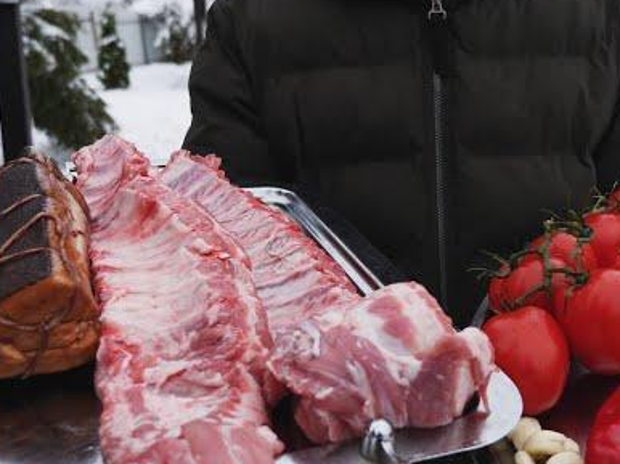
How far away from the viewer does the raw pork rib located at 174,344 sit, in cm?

About 88.8 cm

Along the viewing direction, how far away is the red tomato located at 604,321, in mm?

About 909 mm

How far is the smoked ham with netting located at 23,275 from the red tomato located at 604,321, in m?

About 0.484 m

